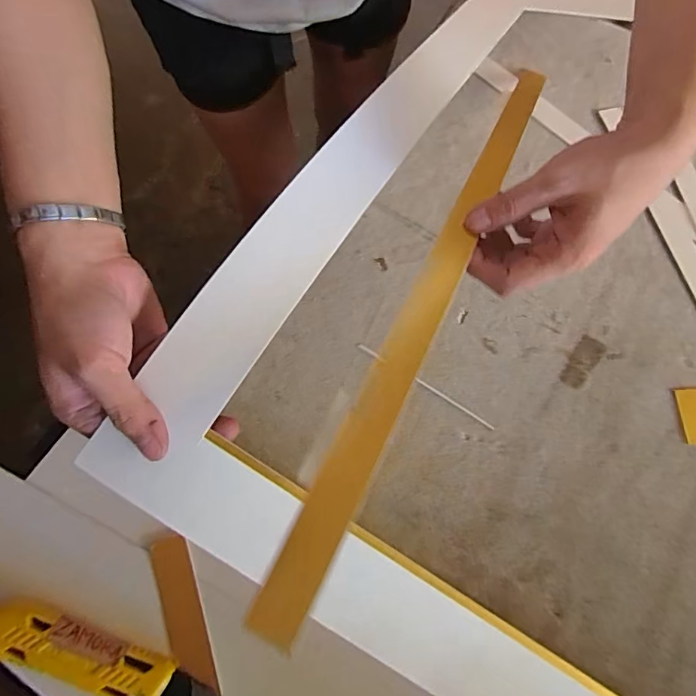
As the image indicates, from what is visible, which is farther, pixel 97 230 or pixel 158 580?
pixel 158 580

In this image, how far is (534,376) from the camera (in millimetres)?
393

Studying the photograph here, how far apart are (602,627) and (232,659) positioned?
0.854 feet

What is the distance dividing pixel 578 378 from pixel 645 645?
0.192m

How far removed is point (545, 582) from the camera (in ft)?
1.164

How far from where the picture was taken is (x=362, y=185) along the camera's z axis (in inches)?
12.38

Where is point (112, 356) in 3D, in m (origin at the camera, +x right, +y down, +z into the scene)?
(-0.124, 0.004, 0.249)

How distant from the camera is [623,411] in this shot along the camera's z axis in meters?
0.387

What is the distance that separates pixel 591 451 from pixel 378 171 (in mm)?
276

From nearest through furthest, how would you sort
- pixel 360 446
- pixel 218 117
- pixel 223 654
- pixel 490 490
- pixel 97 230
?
pixel 360 446 < pixel 97 230 < pixel 223 654 < pixel 490 490 < pixel 218 117

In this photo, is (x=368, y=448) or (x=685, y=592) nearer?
(x=368, y=448)

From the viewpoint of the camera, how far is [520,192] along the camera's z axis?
289 millimetres

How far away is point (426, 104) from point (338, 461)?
0.287 metres

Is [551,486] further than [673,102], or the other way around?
[551,486]

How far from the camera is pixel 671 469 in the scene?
1.233ft

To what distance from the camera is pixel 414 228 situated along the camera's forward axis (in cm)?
42.0

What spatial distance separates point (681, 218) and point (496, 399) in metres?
0.253

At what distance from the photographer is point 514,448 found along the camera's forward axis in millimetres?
379

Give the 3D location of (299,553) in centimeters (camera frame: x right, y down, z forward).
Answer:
(-2.2, 9.3, 22.2)

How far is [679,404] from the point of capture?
389 mm

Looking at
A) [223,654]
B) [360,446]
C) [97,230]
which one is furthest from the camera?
[223,654]

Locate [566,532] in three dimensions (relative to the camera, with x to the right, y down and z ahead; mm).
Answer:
(166, 138, 367)

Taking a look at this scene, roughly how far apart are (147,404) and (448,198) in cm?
31.5
